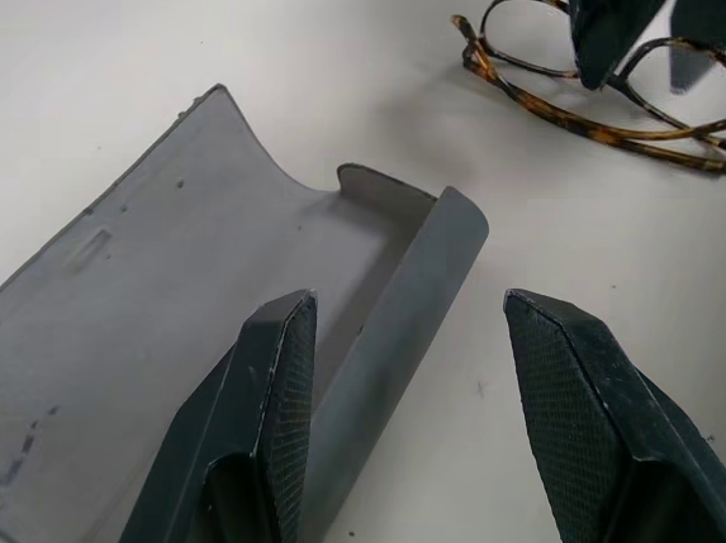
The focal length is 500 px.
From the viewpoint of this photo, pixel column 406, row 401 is 15 cm away.
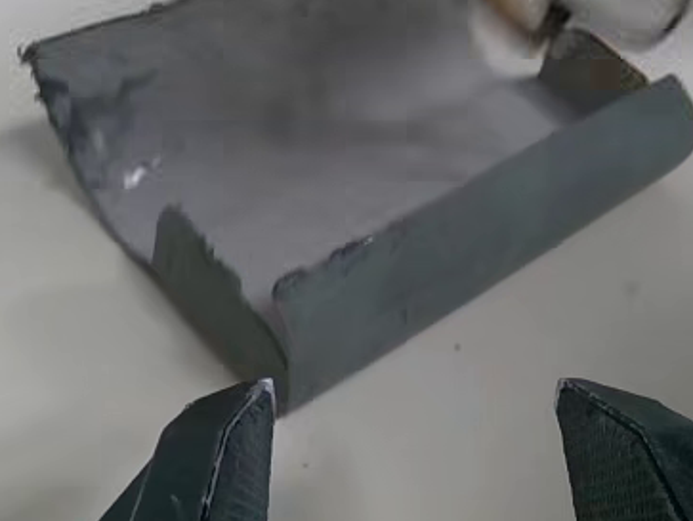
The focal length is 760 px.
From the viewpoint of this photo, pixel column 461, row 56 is 26 cm away.
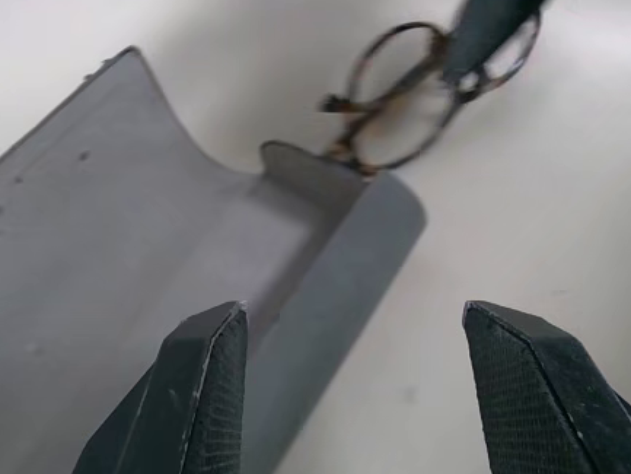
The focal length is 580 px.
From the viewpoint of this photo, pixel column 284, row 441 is 14 cm away.
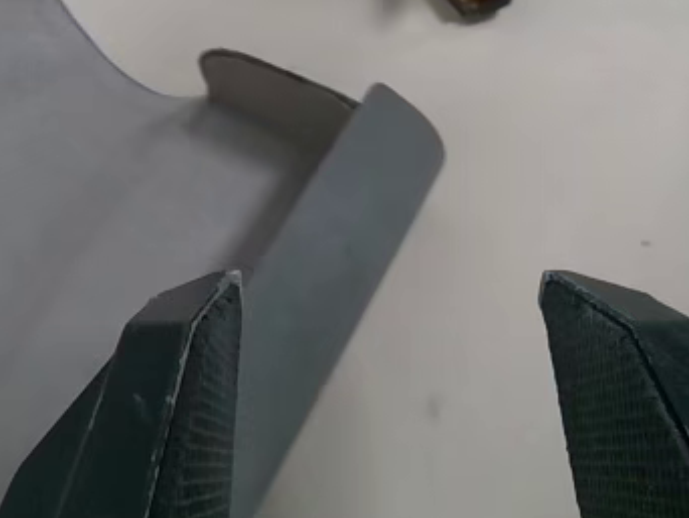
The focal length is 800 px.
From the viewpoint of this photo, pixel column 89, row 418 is 7 cm away.
